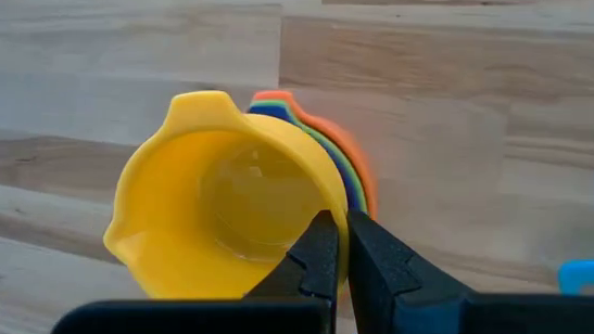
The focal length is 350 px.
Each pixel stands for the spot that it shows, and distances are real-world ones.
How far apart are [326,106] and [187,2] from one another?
10.4 cm

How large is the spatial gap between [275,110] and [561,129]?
0.14 m

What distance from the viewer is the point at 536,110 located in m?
0.16

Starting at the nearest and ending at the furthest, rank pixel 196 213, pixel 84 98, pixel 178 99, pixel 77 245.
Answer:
1. pixel 178 99
2. pixel 196 213
3. pixel 84 98
4. pixel 77 245

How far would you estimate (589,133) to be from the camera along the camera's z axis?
15.8 centimetres

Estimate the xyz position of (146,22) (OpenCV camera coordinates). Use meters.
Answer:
(-0.093, -0.089, 0.218)

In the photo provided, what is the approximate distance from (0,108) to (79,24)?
0.10 meters

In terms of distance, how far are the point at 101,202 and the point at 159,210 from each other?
157mm

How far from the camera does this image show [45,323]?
29.3 cm

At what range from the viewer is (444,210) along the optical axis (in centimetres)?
18.3

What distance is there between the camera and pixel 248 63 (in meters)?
0.20

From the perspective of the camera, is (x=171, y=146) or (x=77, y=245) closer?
(x=171, y=146)

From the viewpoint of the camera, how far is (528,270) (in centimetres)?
17.5

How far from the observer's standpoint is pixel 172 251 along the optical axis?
12.7 cm

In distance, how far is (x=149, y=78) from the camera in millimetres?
224

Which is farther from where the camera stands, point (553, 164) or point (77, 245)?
point (77, 245)

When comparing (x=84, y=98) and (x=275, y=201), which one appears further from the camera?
(x=84, y=98)

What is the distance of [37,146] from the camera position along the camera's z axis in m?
0.26

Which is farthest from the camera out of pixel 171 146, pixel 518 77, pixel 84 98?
pixel 84 98

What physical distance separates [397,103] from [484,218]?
0.243 ft

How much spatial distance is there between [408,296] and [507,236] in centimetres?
14.8

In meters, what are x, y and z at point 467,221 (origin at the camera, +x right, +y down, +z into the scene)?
(0.089, 0.029, 0.180)

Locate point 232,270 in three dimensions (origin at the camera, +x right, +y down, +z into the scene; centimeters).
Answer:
(-2.4, 3.9, 13.3)
